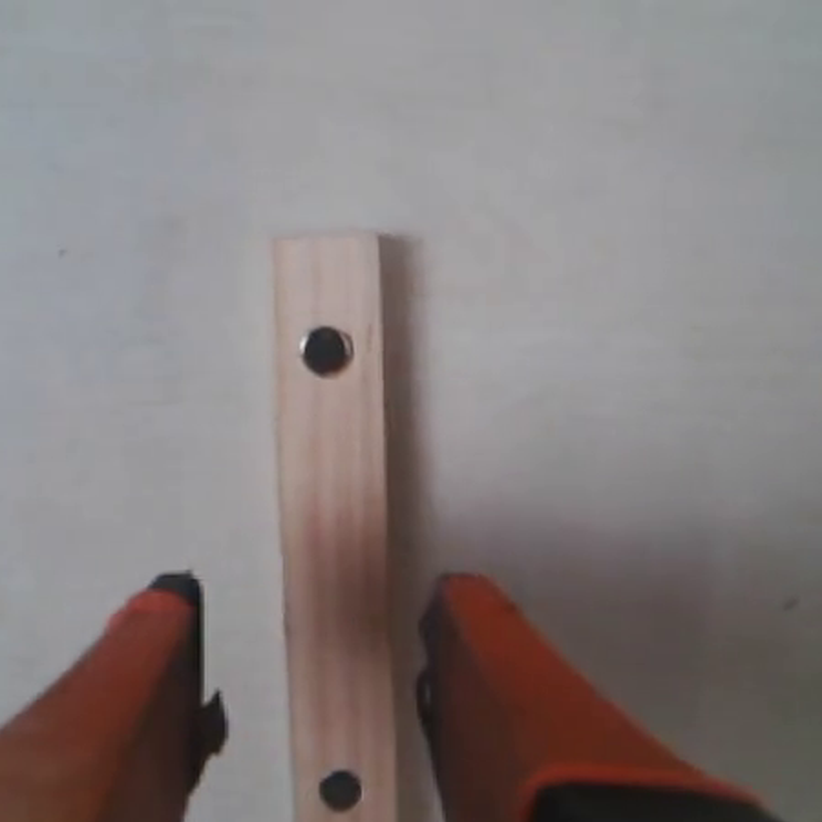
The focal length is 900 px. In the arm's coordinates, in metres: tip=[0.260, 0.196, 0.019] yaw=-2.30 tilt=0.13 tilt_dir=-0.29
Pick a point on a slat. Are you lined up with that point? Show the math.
Slat: at (331, 419)
Where the gripper would land: (328, 567)
Error right in the picture ≈ -0.001 m
Error up in the picture ≈ 0.023 m
Picture right, in the arm's axes = (cos(yaw), sin(yaw)) = (cos(-2.30), sin(-2.30)) = (-0.666, -0.746)
Picture up, in the arm's axes = (-sin(yaw), cos(yaw)) = (0.746, -0.666)
Move = error right · picture right + error up · picture up = -0.001 · (-0.666, -0.746) + 0.023 · (0.746, -0.666) = (0.018, -0.015) m
Target = tip + move = (0.260, 0.196) + (0.018, -0.015) = (0.278, 0.181) m
Distance to move = √(0.018² + (-0.015)²) = 0.023 m
Lined up (within 0.02 m)? 0.023 ≥ 0.02, so no
